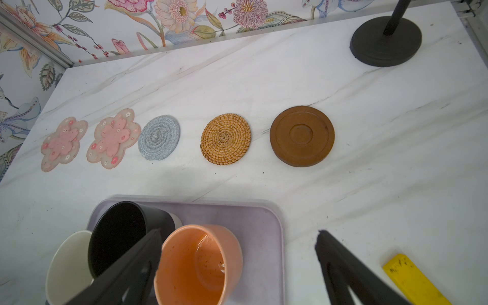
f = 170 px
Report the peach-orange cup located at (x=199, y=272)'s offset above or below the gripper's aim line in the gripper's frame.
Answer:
Down by 19.1cm.
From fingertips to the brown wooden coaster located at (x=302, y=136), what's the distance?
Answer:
About 24.9cm.
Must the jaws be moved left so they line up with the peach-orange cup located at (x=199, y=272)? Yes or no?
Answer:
Yes.
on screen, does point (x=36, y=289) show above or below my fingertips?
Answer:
Below.
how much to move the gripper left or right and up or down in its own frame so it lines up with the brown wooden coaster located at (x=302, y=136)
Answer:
Right by 11.3cm / down by 3.4cm.
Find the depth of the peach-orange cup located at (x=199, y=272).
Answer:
About 26.2cm.
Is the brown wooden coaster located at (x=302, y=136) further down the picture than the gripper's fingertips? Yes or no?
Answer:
No.
